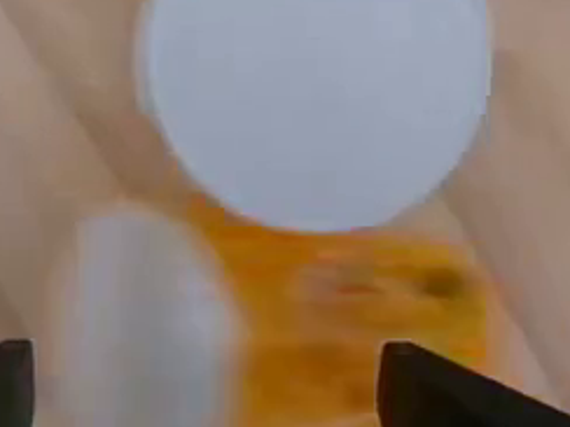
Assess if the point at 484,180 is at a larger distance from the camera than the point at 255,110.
yes
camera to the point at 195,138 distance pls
9.8 cm
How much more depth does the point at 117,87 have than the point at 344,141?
5.5 cm
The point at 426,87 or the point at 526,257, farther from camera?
the point at 526,257
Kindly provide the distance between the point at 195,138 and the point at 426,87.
3.0 cm
